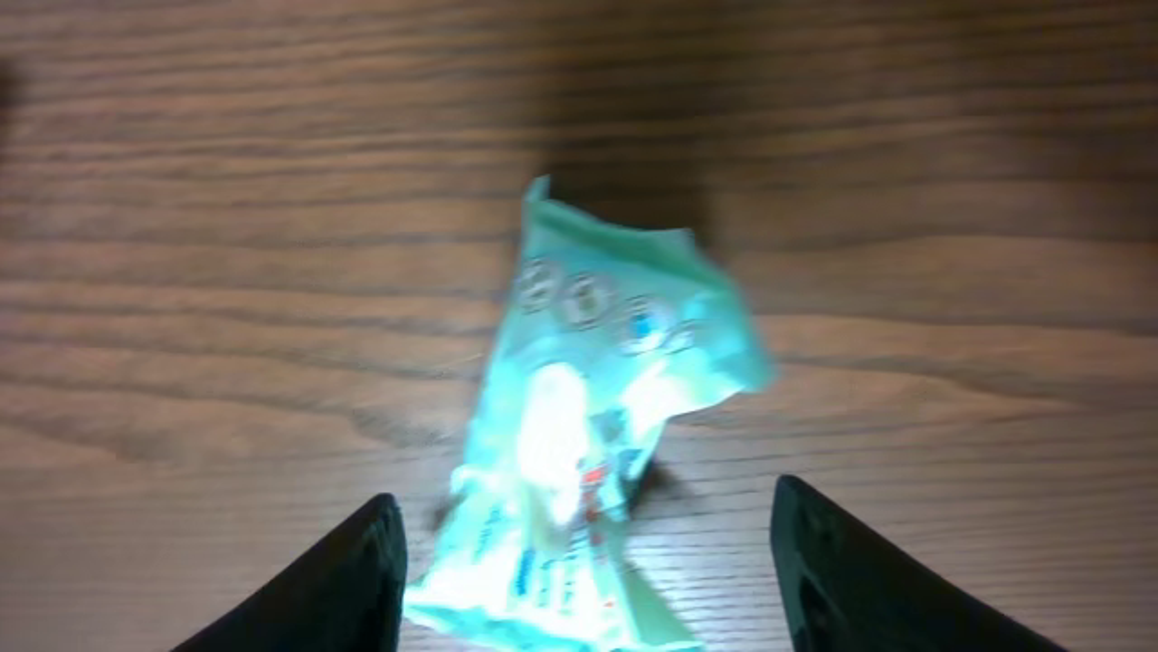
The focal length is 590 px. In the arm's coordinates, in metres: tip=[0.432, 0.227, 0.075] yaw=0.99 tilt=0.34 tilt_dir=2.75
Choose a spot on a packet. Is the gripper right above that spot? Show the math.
Packet: at (628, 346)
Where the gripper would land: (585, 458)
Gap right in the picture ≈ 0.010 m
Gap up in the picture ≈ 0.025 m
Picture right, in the arm's axes = (cos(yaw), sin(yaw)) = (cos(0.99), sin(0.99)) = (0.549, 0.836)
Picture up, in the arm's axes = (-sin(yaw), cos(yaw)) = (-0.836, 0.549)
Move = gap right × picture right + gap up × picture up = 0.010 × (0.549, 0.836) + 0.025 × (-0.836, 0.549) = (-0.015, 0.022) m
New position = tip + move = (0.432, 0.227) + (-0.015, 0.022) = (0.417, 0.249) m
Length of the move = √((-0.015)² + 0.022²) = 0.027 m
Lined up (within 0.02 m)? 0.027 ≥ 0.02, so no
